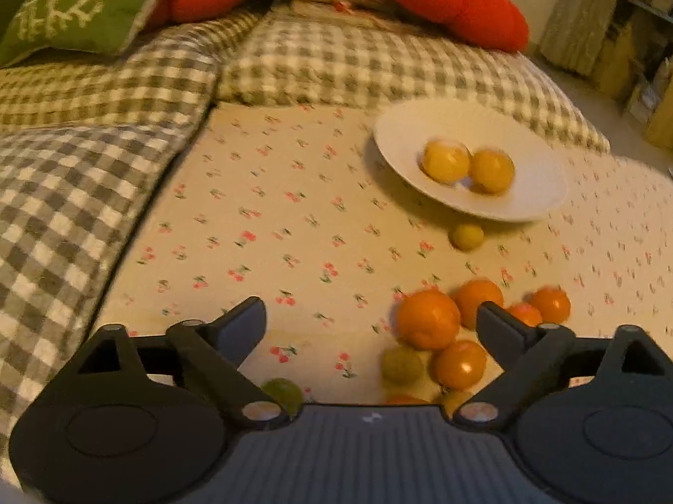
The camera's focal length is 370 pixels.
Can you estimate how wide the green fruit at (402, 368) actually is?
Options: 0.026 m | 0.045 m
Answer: 0.026 m
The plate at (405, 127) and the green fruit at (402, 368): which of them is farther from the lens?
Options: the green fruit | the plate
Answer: the plate
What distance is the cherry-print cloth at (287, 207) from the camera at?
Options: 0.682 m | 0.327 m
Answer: 0.327 m
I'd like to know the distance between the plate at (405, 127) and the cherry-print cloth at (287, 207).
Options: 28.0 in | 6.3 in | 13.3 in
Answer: 6.3 in
